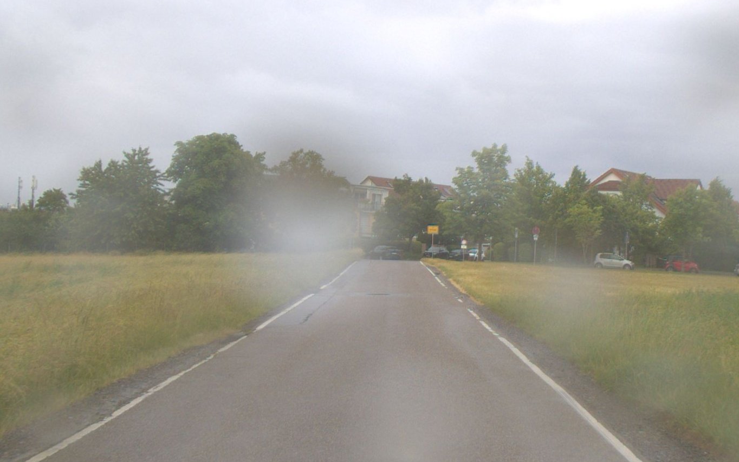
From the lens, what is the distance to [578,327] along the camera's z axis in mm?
14546

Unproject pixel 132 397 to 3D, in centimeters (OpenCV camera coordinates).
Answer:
(-244, 164, 912)

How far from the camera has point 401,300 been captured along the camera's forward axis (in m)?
24.2

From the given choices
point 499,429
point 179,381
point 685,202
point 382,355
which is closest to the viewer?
point 499,429

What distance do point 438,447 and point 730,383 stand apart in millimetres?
3458

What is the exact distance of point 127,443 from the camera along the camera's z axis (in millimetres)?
6823

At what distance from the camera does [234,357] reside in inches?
476

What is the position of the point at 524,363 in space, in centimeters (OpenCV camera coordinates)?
(214, 175, 1199)

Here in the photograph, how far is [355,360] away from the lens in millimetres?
11770

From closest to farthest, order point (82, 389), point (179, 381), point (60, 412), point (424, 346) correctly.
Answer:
point (60, 412)
point (82, 389)
point (179, 381)
point (424, 346)

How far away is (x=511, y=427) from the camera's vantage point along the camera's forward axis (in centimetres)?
770

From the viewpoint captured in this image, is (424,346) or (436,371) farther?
(424,346)

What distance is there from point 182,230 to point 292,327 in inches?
2374

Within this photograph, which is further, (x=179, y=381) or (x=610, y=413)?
(x=179, y=381)

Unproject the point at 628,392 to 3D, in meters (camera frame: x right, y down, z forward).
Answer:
(2.81, 1.68, 9.36)

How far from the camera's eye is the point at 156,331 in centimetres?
1284

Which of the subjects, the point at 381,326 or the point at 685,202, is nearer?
the point at 381,326

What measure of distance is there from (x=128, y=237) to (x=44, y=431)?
220ft

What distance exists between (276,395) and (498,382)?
2703 mm

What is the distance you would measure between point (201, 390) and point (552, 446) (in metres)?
4.08

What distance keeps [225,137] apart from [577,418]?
236 ft

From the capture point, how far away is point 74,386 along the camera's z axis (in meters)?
9.31

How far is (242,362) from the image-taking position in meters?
11.6
